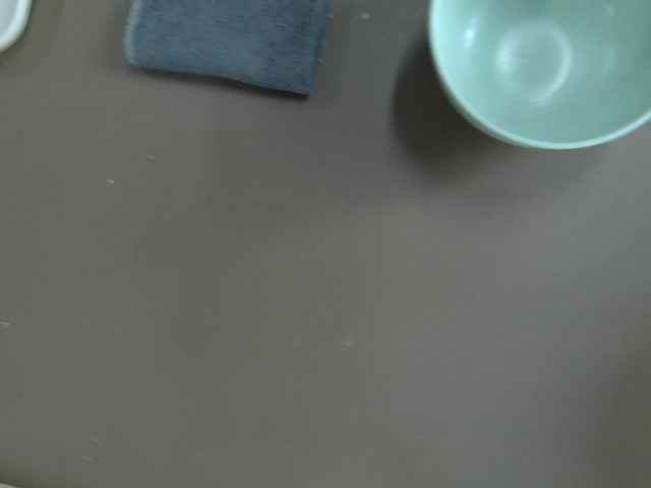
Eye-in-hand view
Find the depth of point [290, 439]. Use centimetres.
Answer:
30.5 cm
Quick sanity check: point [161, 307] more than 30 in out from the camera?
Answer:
No
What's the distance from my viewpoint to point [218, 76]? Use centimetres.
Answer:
30.8 cm
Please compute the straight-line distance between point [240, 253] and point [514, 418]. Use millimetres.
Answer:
202 mm
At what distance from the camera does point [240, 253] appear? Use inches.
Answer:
12.1 in
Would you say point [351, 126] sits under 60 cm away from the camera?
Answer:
Yes
